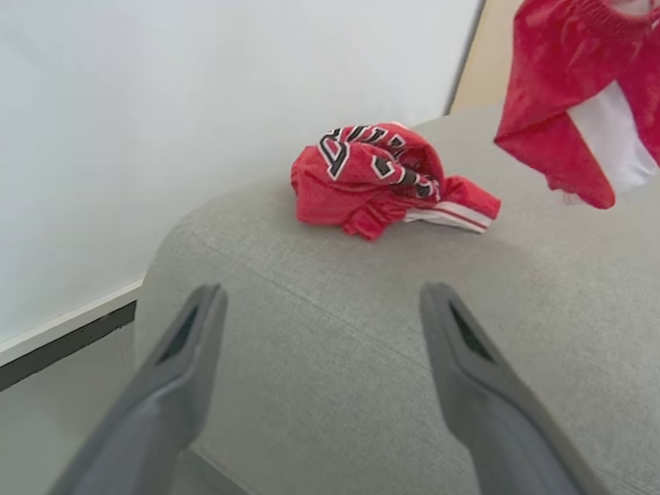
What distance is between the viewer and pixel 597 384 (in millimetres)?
353

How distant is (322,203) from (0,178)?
1.213ft

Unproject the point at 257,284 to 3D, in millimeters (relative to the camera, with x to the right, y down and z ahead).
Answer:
(-62, 32, 415)

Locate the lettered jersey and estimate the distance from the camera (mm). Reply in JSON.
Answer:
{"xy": [370, 174], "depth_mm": 412}

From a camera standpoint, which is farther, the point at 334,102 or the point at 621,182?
the point at 334,102

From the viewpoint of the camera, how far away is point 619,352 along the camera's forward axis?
381 millimetres

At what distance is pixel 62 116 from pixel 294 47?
44.4cm

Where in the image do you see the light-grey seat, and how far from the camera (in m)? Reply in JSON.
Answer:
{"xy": [600, 345], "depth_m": 0.384}

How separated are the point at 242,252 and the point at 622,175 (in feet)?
0.986

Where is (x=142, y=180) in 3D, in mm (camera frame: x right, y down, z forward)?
(-273, -98, 697)

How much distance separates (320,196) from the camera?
0.429 metres

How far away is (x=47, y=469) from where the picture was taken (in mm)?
545

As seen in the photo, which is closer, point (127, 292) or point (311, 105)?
point (127, 292)

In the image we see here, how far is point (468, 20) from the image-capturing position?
1481mm

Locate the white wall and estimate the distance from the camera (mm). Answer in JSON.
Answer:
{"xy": [23, 81], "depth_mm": 496}

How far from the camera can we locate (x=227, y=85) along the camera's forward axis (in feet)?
2.493

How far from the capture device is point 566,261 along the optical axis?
46.6 cm

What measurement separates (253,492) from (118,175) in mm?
445

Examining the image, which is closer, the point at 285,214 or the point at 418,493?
the point at 418,493

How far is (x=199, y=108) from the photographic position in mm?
730
